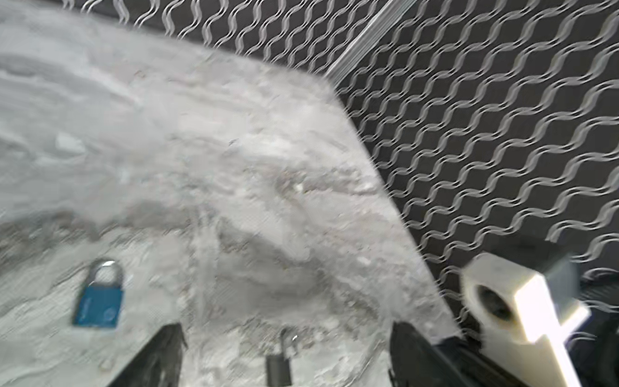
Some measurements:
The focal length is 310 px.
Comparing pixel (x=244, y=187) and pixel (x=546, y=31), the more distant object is pixel (x=546, y=31).
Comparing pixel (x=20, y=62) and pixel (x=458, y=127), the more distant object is pixel (x=458, y=127).
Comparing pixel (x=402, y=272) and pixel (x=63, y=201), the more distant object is pixel (x=402, y=272).
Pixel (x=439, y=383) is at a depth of 7.3 cm.
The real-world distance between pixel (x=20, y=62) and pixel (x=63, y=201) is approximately 18.7 cm.
